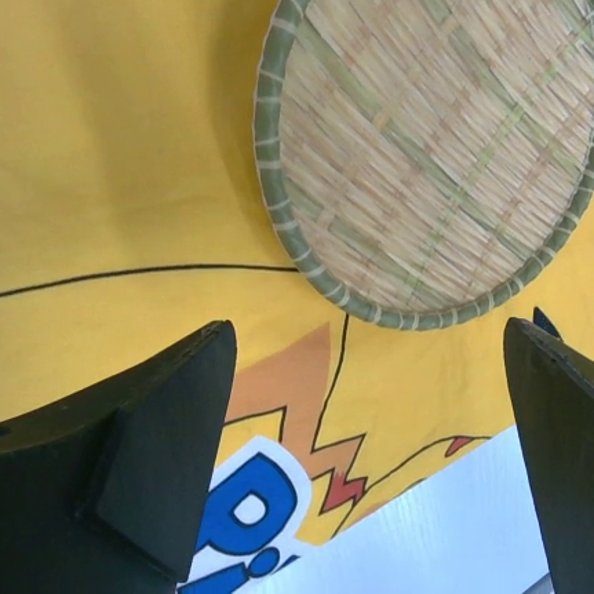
How close are the fingertips to the plate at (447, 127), distance-wise? (in centimetres)
=> ~11.4 cm
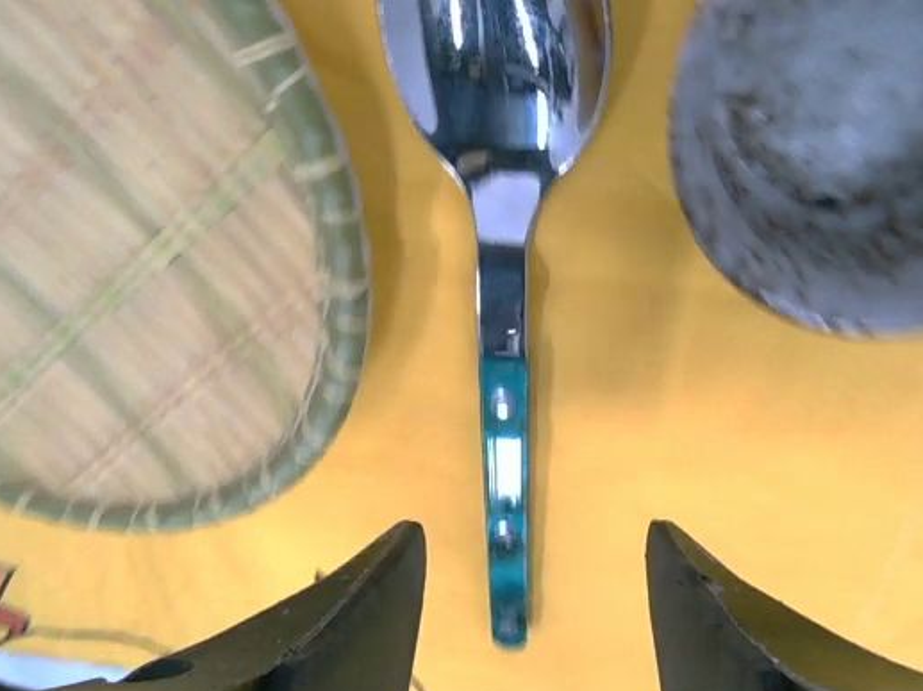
How close are the fingertips to the spoon at (498, 447), distance-wise? (in centimetres)
=> ~4.0 cm
